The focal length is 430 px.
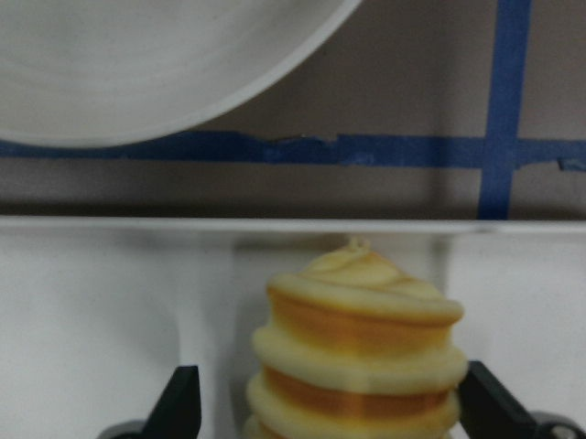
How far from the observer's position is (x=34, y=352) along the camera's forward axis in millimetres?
160

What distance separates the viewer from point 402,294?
0.118 metres

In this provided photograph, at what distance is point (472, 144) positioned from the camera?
5.33 inches

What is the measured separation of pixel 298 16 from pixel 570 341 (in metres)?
0.139

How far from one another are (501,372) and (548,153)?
0.254 feet

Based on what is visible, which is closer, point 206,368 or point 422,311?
point 422,311

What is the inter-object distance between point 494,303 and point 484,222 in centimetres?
3.0

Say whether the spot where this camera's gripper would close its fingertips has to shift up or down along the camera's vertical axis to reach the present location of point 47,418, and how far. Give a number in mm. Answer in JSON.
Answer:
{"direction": "down", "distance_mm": 21}

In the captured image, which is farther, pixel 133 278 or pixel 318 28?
pixel 133 278

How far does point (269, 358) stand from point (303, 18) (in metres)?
0.093

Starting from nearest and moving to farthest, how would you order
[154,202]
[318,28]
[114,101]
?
[318,28]
[114,101]
[154,202]

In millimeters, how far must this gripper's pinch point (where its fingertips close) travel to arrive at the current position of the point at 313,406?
47

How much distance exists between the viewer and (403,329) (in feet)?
0.372

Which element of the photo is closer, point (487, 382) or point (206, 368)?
point (487, 382)

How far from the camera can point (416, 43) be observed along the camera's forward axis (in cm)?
13.0

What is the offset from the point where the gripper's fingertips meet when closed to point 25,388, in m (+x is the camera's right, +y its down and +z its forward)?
(-0.116, 0.008, 0.003)

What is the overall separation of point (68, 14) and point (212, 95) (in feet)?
0.196

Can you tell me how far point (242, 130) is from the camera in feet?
0.454

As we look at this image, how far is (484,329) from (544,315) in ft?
0.066

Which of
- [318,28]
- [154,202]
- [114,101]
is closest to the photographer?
[318,28]

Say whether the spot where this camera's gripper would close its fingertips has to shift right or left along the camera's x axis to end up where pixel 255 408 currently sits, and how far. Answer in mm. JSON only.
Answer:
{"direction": "left", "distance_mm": 23}

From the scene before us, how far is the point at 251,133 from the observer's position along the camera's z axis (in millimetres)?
138

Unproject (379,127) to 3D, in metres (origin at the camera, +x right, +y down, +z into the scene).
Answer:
(0.027, -0.029, 0.136)

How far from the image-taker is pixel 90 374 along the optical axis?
0.527 ft

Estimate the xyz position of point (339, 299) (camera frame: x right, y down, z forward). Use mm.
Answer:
(12, 22, 115)

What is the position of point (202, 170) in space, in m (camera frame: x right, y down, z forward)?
(-0.031, -0.016, 0.142)

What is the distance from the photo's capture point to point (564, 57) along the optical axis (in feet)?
0.420
